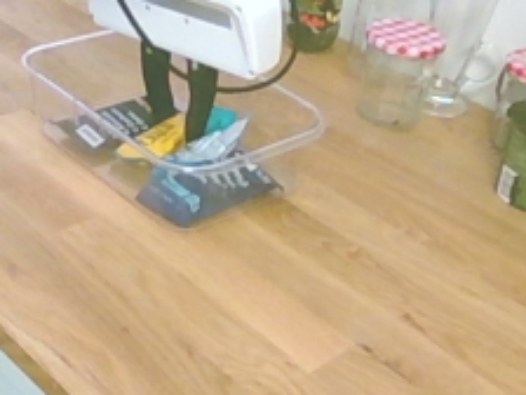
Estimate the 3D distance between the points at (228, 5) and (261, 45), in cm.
4.2
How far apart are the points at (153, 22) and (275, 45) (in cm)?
11.8
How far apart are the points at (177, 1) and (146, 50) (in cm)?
7.2
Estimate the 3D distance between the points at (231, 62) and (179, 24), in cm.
6.1
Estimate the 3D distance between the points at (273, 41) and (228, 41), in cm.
3.7
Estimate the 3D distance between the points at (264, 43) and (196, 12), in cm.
6.9
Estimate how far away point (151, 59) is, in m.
0.85
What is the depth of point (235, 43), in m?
0.76
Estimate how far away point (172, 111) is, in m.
0.89
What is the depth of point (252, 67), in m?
0.76
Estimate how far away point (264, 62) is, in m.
0.77
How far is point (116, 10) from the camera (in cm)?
83.7
